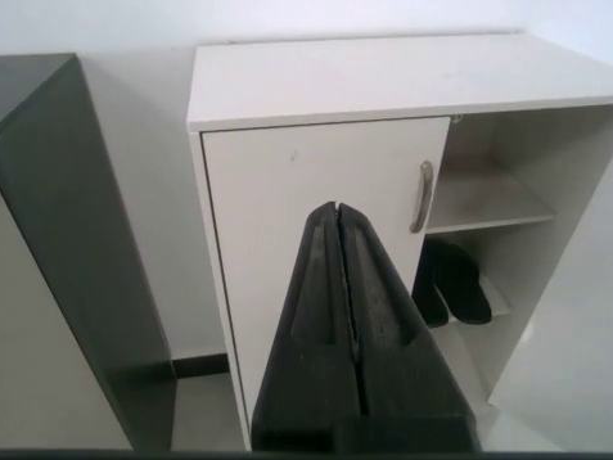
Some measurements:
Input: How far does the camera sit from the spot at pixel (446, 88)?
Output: 0.515 meters
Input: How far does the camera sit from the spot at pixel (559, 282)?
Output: 0.703 meters
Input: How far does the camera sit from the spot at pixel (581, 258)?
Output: 0.663 meters
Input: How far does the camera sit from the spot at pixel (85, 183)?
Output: 0.640 meters
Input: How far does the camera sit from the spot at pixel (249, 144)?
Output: 0.454 meters
